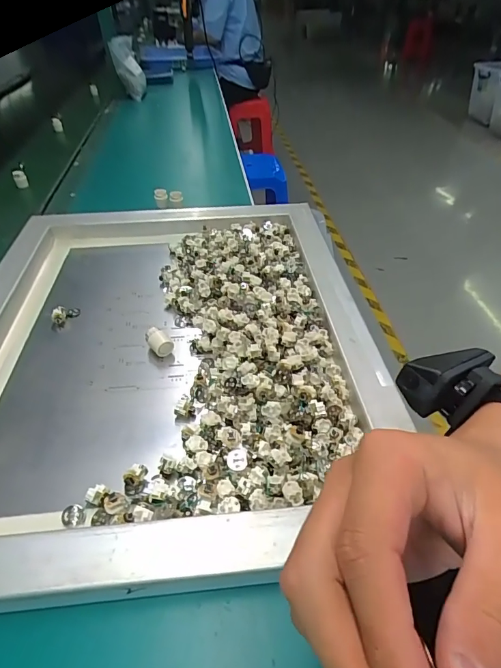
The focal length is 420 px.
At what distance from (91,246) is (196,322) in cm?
25.8

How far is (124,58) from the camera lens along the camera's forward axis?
1305mm

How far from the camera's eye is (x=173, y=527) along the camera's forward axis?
272 mm

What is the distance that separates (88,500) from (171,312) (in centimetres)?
23.7

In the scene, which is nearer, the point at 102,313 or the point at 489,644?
the point at 489,644

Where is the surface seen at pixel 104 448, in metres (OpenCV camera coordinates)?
(-0.124, 0.097, 0.353)

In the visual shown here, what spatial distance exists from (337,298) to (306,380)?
12.1cm

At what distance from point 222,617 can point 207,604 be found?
12 millimetres

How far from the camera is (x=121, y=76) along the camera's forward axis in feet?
4.343

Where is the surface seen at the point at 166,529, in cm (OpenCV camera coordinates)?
(-5.5, 12.7, 27.1)

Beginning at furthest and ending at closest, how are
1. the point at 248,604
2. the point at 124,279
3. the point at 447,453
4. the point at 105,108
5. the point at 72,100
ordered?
1. the point at 72,100
2. the point at 105,108
3. the point at 124,279
4. the point at 248,604
5. the point at 447,453

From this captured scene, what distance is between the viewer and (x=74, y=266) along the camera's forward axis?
0.549m

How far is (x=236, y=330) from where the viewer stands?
1.425ft

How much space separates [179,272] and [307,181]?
8.168ft

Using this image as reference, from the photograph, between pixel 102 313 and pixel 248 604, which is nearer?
pixel 248 604

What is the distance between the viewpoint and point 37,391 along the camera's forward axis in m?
0.387

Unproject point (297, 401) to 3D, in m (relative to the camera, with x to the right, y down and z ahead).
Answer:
(0.041, 0.058, 0.357)

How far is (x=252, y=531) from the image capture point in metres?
0.270

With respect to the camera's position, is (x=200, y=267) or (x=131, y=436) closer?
(x=131, y=436)

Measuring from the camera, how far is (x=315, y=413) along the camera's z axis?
34.8cm

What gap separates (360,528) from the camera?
0.131 m

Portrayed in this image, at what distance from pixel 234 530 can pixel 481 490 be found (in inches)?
6.58

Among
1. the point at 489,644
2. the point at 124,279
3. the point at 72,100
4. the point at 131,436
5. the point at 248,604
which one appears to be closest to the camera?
the point at 489,644
